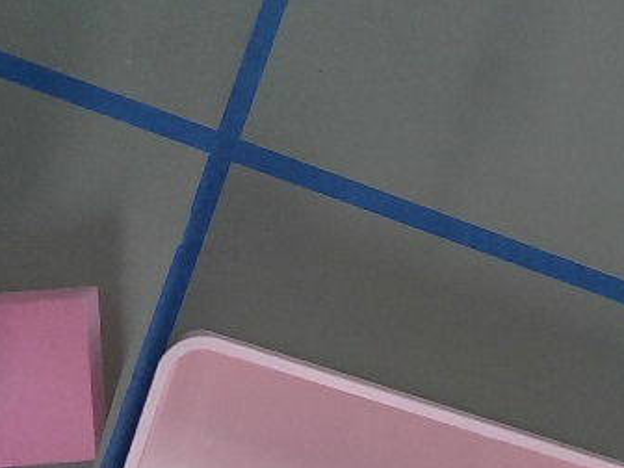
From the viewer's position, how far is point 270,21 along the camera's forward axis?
0.369 meters

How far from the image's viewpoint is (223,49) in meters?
0.366

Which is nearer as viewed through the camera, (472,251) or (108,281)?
(108,281)

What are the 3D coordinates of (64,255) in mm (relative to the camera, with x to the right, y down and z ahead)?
(-104, 9, 356)

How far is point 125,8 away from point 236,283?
123 mm

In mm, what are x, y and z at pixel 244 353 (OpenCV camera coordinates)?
(-22, 38, 270)

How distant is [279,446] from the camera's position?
0.372 m

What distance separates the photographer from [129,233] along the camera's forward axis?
1.182 feet

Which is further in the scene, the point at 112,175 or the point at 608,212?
the point at 608,212

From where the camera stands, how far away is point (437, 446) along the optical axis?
15.14 inches

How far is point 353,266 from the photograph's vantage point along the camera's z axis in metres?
0.378

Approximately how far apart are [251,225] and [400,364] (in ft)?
0.299

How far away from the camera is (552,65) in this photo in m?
0.392

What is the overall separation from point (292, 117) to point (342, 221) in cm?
5.0

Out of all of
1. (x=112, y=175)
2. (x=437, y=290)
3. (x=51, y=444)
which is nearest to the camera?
(x=51, y=444)

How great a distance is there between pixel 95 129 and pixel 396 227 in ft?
0.445

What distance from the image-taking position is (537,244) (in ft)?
1.290

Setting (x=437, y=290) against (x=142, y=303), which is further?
(x=437, y=290)

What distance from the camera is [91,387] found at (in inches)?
11.92

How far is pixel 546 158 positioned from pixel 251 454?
0.186 metres

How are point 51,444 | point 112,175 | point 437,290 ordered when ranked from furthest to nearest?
1. point 437,290
2. point 112,175
3. point 51,444

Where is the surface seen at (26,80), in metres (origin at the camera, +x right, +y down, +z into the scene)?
(-0.117, -0.063, 0.352)

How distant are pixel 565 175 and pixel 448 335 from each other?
8.9 cm
